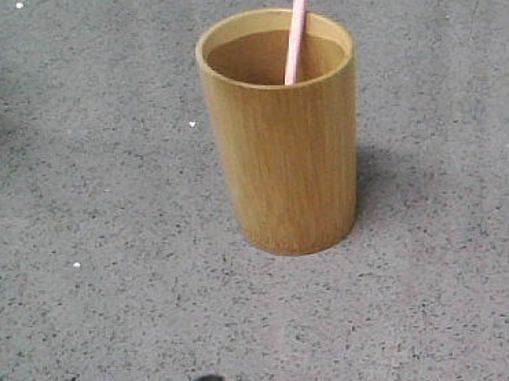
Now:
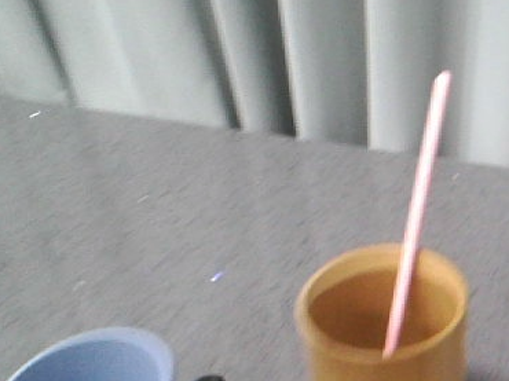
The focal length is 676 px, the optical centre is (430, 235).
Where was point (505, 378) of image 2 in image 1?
[394, 154]
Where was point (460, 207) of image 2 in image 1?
[350, 17]
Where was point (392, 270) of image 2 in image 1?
[285, 27]
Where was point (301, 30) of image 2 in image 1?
out of view
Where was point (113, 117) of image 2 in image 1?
out of view
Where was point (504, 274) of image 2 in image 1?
[392, 73]
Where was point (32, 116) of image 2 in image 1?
out of view
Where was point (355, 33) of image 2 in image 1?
out of view
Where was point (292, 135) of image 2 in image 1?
out of view
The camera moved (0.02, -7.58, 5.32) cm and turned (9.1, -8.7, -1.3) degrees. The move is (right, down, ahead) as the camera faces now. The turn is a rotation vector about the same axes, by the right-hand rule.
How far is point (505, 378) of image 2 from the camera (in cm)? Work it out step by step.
Same point in image 1: (394, 154)
Lens distortion: small
With the camera's turn undone = (394, 154) rotated by (-9.1, 8.7, 1.3) degrees = (498, 262)
Disparity in y = 262 - 378 = -116 px
Pixels from centre = 262 - 235 = 27 px
Depth = (focal length * move down - pixels from centre * move ahead) / disparity = (676 * (-7.58) - 27 * 5.32) / (-116) = (-5124.08 - 143.64) / (-116) = -5267.72 / (-116) = 45.4 cm
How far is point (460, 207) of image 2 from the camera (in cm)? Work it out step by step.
Same point in image 1: (350, 17)
Lens distortion: small
With the camera's turn undone = (350, 17) rotated by (-9.1, 8.7, 1.3) degrees = (458, 131)
Disparity in y = 131 - 207 = -76 px
Pixels from centre = 131 - 235 = -104 px
Depth = (focal length * move down - pixels from centre * move ahead) / disparity = (676 * (-7.58) - (-104) * 5.32) / (-76) = (-5124.08 - (-553.28)) / (-76) = -4570.8 / (-76) = 60.1 cm
